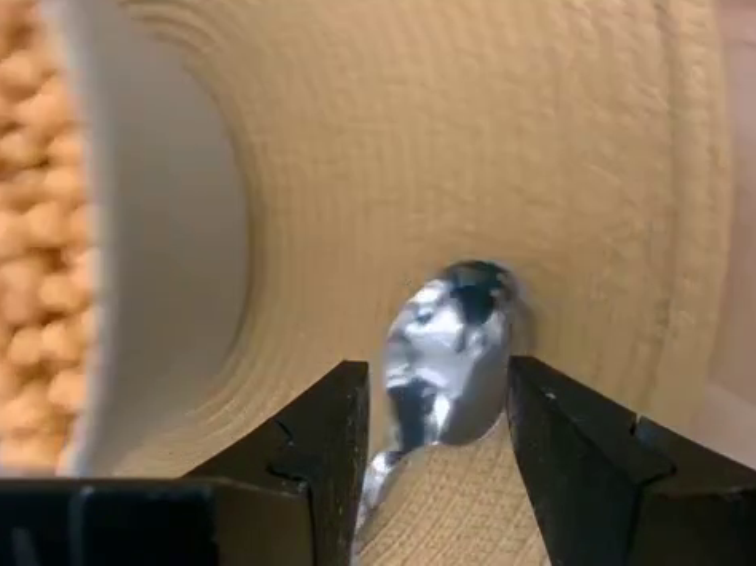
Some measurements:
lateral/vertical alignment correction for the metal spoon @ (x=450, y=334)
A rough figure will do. Correction is 2 mm right and 5 mm up.
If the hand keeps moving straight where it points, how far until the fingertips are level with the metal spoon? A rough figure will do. The metal spoon is 7 mm ahead.
